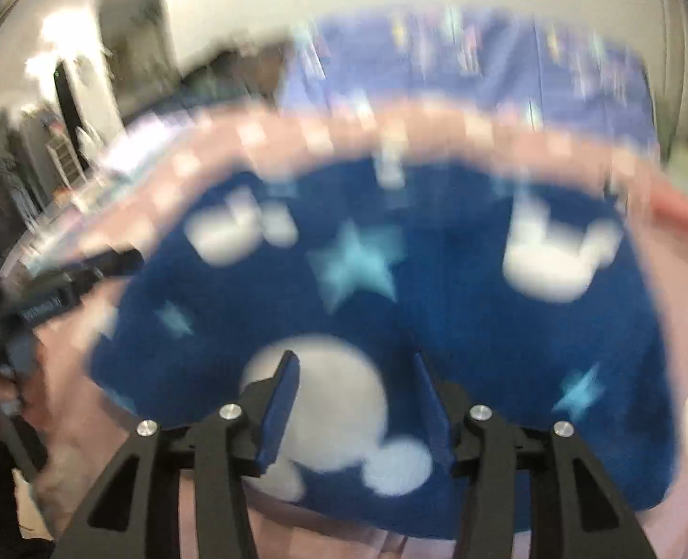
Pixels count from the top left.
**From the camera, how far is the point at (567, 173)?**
443 millimeters

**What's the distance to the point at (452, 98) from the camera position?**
804 millimeters

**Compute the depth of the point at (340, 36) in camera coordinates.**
859 millimeters

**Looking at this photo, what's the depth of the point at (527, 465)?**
60 millimeters

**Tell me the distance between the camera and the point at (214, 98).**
994 millimeters

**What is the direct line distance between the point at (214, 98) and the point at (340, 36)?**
587 millimeters

